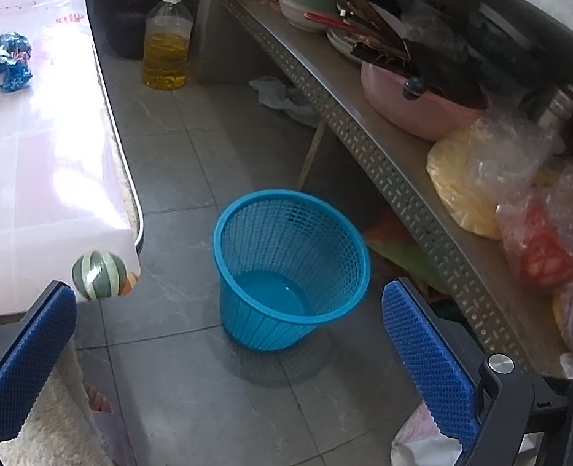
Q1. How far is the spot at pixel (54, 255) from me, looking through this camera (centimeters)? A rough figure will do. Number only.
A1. 18

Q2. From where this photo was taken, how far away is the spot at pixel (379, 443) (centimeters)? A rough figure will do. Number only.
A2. 63

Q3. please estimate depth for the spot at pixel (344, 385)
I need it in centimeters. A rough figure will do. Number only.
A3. 69

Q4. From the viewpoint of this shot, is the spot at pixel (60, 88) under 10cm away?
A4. Nope.

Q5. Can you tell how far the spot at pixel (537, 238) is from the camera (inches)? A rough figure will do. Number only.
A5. 16

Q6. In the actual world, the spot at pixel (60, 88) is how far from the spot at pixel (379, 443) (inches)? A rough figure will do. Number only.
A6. 30

